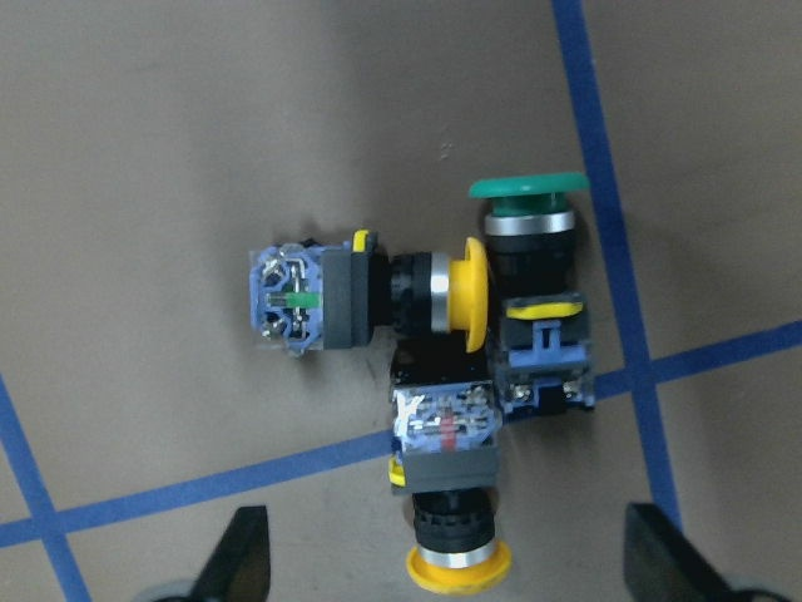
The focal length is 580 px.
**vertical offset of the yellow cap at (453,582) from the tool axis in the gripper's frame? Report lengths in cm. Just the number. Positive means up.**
-4.4

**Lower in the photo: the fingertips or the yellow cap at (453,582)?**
the yellow cap at (453,582)

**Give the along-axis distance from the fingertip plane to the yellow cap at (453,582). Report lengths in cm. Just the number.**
3.8

